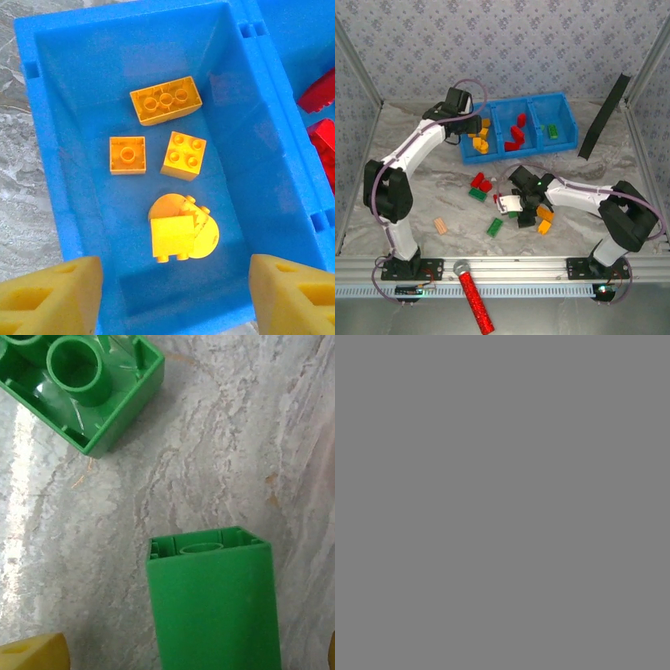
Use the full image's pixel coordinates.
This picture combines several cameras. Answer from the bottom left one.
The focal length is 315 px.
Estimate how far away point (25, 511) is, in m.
0.10
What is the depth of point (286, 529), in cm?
11.1
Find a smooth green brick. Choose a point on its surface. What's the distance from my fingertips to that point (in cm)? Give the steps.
Where the fingertips would meet: pixel (199, 647), depth ≈ 9.3 cm
Smooth green brick: pixel (211, 612), depth ≈ 7.8 cm
Ahead = object depth − fingertip depth = 7.8 − 9.3 = -1.5 cm
Right of the fingertips ≈ 0.3 cm
Down from the fingertips ≈ -1.4 cm
Straight-line distance = √(ahead² + right² + down²) = √((-1.5)² + 0.3² + (-1.4)²) = 2.1 cm
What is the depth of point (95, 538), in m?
0.10
